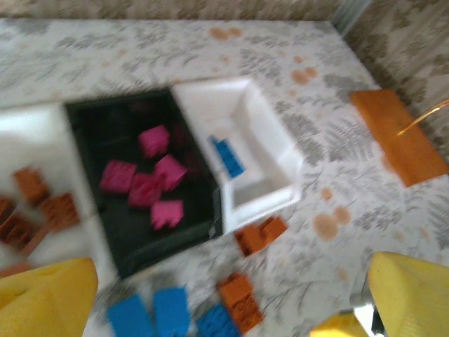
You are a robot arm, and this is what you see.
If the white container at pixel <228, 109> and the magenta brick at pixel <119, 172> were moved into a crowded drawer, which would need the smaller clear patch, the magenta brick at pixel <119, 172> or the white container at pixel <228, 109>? The magenta brick.
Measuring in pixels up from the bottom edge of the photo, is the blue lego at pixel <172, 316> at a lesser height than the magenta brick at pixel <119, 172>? Yes.
